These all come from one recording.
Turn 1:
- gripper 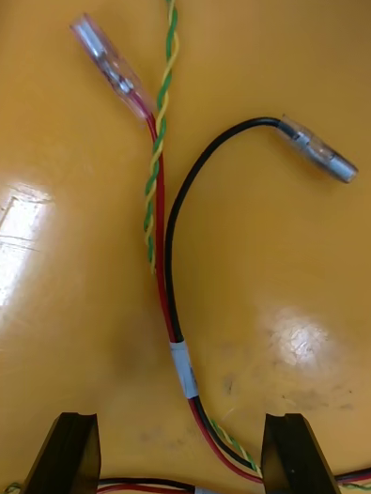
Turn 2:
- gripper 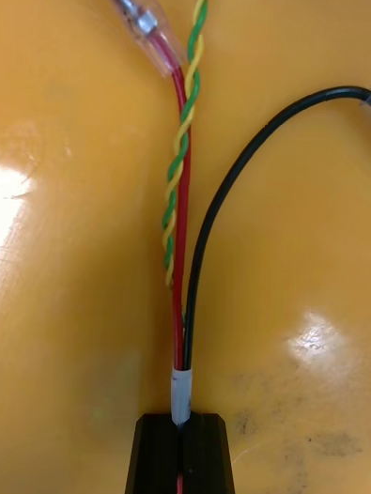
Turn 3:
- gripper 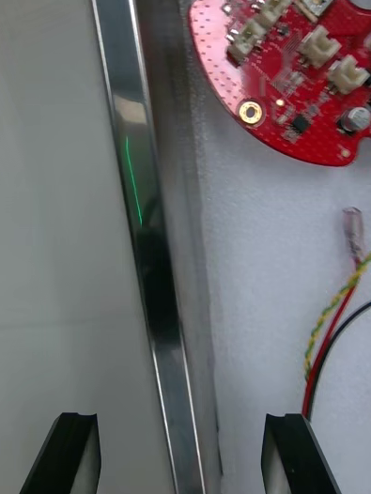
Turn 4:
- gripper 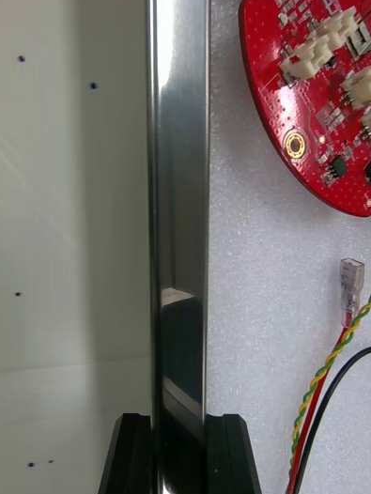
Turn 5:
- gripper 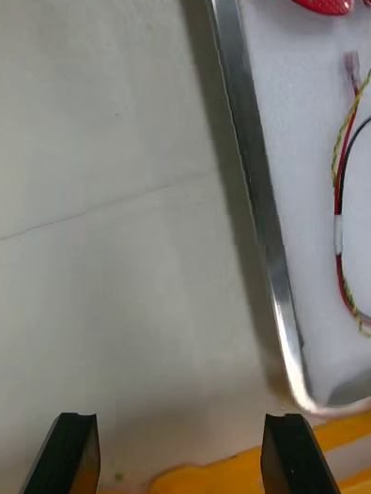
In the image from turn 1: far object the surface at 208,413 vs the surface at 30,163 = The surface at 208,413.
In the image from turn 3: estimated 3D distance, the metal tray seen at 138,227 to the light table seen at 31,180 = 5.5 cm.
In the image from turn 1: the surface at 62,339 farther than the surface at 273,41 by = 3.1 cm.
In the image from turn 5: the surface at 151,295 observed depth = 21.4 cm.
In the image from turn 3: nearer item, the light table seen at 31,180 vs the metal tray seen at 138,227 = The metal tray.
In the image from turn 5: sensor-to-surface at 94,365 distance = 22.2 cm.
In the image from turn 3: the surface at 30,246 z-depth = 14.1 cm.
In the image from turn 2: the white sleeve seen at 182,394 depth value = 8.7 cm.
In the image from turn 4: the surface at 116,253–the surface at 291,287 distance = 6.7 cm.
